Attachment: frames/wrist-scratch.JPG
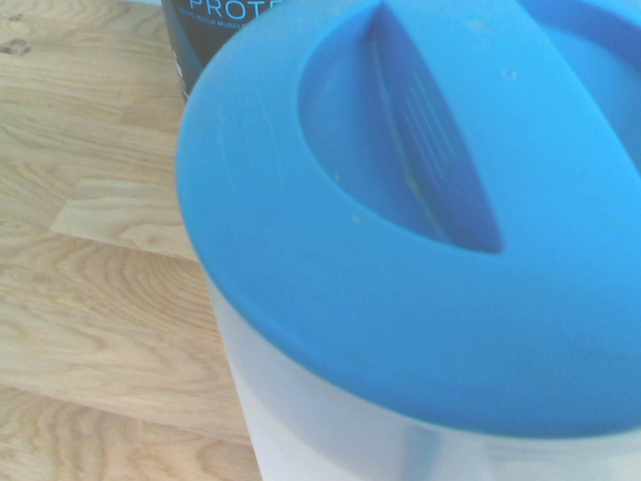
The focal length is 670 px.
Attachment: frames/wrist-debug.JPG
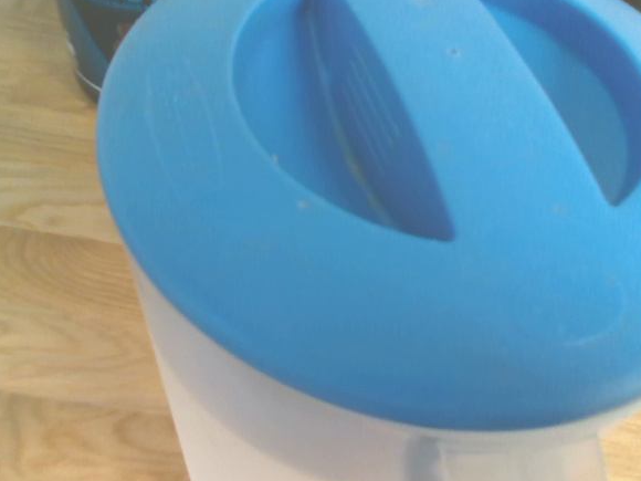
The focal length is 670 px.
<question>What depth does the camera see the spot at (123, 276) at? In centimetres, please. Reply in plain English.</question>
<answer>It's roughly 38.4 cm from the lens.</answer>
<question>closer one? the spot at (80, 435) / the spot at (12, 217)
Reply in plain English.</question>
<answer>Closer: the spot at (80, 435)</answer>
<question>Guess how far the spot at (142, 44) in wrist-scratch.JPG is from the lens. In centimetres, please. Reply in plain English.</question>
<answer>Roughly 50.8 cm from the viewpoint.</answer>
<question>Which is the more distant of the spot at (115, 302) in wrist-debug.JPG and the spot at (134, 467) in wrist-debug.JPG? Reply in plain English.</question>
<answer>The spot at (115, 302) in wrist-debug.JPG sits farther back.</answer>
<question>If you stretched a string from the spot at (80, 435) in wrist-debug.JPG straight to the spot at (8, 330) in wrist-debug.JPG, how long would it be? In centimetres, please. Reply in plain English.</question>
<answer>My estimate is 7.3 cm.</answer>
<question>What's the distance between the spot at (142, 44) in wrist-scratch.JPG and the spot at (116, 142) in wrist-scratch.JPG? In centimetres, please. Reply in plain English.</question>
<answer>It's about 10.2 cm.</answer>
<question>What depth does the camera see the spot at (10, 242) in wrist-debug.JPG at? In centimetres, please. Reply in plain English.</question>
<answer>It's roughly 38.8 cm from the lens.</answer>
